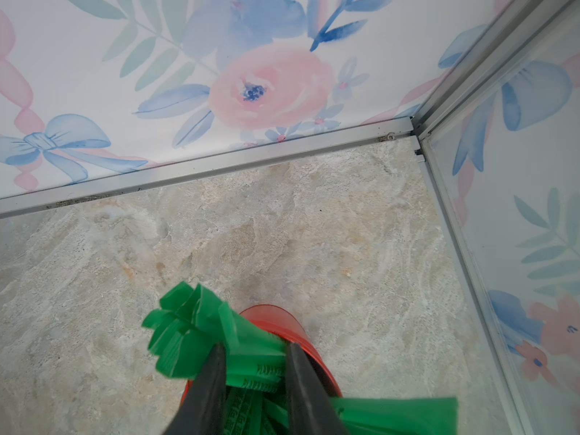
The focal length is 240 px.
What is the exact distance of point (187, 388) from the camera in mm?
114

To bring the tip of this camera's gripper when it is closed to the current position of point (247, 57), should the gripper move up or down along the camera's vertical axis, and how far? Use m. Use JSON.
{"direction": "up", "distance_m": 0.192}

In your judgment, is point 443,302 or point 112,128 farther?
point 443,302

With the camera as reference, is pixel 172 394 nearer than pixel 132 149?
Yes

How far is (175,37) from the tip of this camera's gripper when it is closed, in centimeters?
23.0

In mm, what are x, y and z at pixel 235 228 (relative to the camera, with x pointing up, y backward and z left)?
(-14, -317, 75)

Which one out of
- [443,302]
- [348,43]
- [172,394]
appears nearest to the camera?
[348,43]

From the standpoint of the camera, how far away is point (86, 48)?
0.583 feet

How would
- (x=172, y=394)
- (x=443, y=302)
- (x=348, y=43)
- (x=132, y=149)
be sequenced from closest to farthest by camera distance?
(x=348, y=43)
(x=172, y=394)
(x=132, y=149)
(x=443, y=302)

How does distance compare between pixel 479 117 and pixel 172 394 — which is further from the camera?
pixel 479 117

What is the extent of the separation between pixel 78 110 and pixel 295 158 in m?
0.256

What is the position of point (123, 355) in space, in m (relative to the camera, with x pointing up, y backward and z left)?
(-0.157, -0.274, 0.203)

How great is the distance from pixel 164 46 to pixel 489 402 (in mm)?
477

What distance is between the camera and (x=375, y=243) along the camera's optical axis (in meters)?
0.330

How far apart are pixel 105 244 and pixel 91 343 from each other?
0.380 ft

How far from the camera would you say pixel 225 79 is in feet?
0.800

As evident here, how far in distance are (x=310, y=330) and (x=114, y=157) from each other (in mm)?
332

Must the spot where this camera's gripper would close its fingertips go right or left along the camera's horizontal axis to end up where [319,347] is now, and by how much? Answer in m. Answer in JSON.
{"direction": "right", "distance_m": 0.045}

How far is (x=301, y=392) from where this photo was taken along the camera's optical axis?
0.070 meters

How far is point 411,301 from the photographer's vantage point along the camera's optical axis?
31.8 centimetres

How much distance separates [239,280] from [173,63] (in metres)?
0.230

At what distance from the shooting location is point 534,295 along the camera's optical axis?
11.81 inches

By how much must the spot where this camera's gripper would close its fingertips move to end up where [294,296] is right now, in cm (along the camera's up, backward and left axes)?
(-4.1, -21.1, -1.4)

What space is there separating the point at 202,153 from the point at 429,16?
0.289 m

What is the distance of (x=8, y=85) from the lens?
184 mm

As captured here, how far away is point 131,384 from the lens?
26.8cm

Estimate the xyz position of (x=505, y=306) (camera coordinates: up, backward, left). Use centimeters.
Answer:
(-10.2, -33.4, -26.0)
